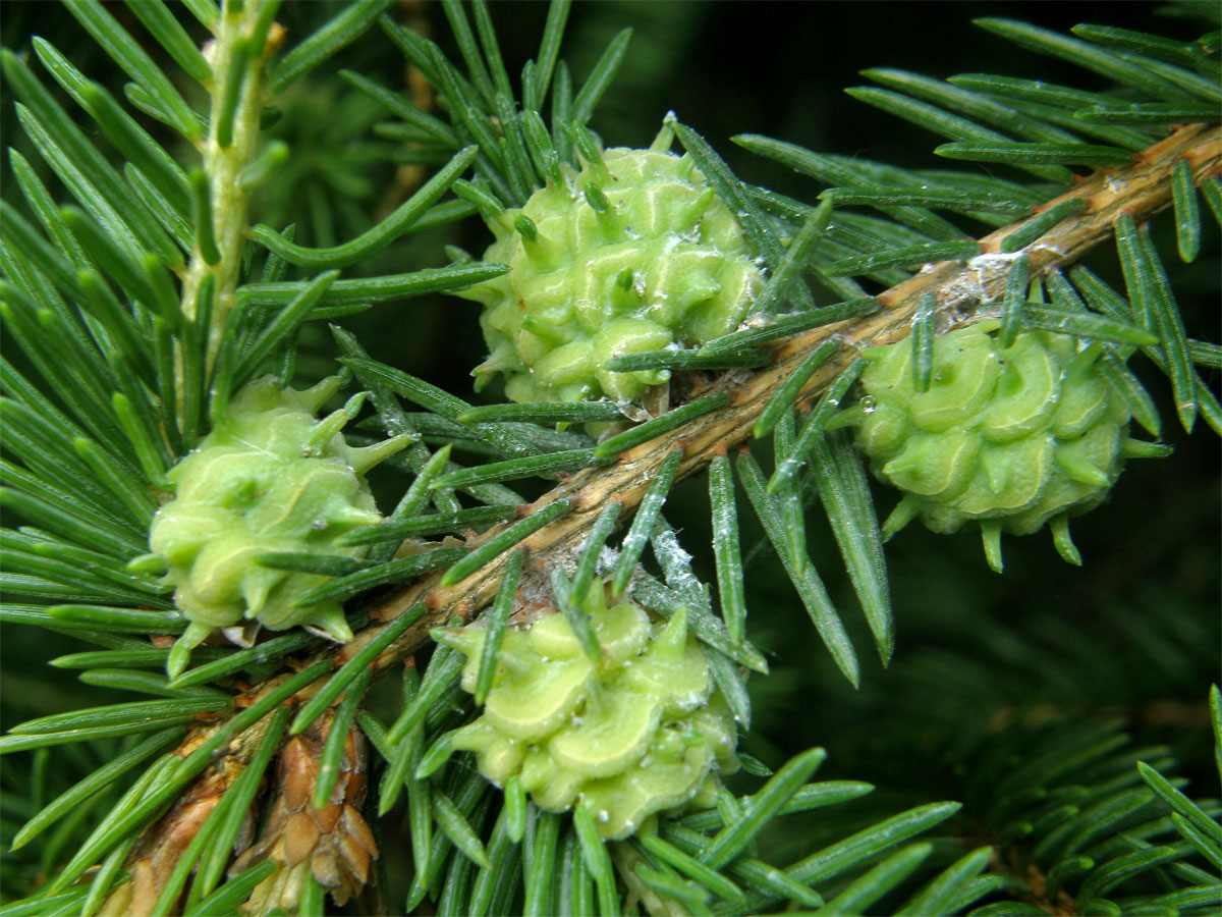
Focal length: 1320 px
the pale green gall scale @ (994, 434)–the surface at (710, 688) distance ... 0.021 meters
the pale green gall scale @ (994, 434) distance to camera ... 0.074 meters
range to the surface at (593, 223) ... 0.077 meters
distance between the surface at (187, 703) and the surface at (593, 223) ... 0.035 meters
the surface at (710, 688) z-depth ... 0.071 meters
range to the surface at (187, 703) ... 0.073 meters
